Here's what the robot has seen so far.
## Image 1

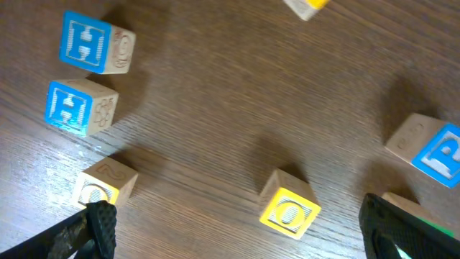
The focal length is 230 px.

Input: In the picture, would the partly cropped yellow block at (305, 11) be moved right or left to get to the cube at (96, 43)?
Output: left
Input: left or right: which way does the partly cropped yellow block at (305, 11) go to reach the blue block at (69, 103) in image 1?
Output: left
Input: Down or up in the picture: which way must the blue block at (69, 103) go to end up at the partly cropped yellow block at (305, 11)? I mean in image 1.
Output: up
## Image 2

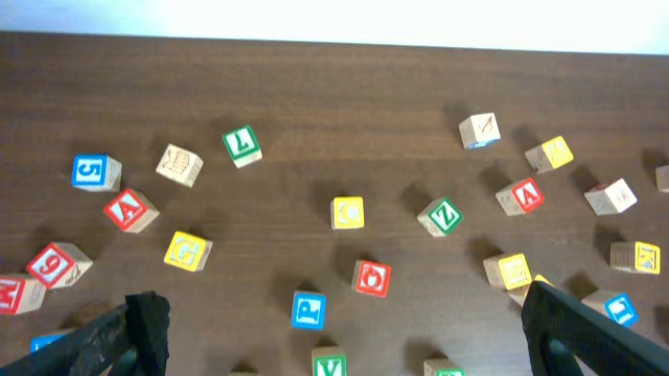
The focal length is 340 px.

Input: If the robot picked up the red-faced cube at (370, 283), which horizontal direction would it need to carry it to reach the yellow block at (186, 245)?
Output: left
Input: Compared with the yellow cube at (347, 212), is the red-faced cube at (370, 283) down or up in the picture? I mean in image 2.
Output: down
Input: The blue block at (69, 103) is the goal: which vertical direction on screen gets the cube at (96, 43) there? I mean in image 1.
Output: down
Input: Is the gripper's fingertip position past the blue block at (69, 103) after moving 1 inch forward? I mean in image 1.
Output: no
